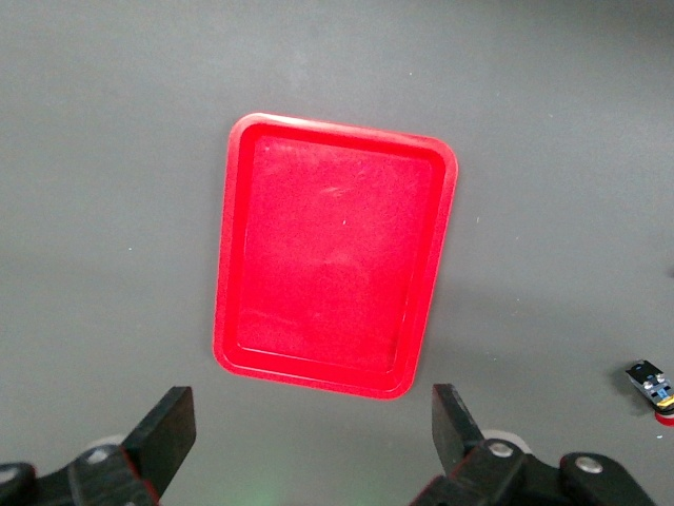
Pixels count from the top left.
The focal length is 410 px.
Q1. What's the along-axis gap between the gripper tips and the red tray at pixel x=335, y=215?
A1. About 0.353 metres along the axis.

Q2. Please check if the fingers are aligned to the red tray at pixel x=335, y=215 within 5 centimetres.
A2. No.

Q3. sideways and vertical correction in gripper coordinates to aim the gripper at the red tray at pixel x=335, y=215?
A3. Move the gripper 0.004 metres to the right and 0.084 metres up.

